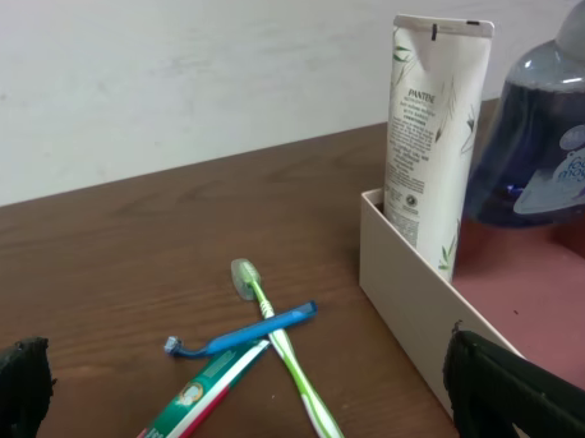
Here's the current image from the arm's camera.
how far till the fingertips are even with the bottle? about 14.0 cm
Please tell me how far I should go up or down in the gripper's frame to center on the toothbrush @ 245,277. down: 14.3 cm
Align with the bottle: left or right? right
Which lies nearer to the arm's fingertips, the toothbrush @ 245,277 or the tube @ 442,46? the tube
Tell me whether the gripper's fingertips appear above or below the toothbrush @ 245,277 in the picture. below
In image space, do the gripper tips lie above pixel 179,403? yes
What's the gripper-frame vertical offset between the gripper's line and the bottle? up: 2.1 cm
